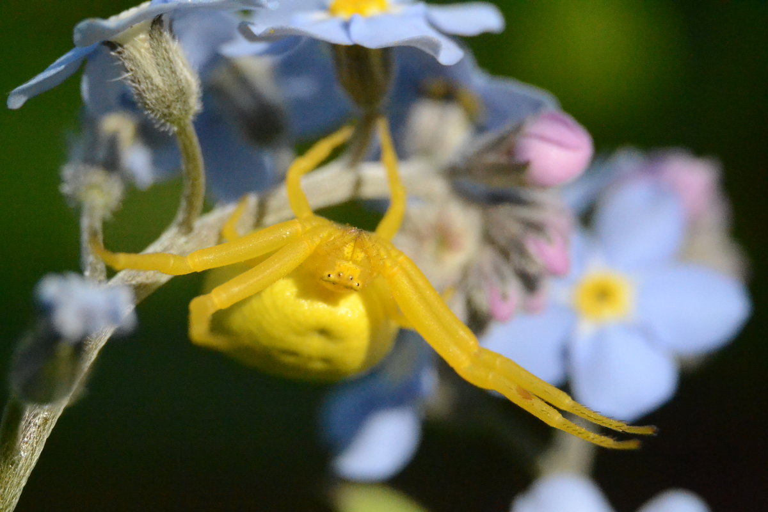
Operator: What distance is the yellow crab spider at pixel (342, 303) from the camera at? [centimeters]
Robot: 3.8 cm
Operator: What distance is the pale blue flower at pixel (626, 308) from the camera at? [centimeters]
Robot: 5.1 cm
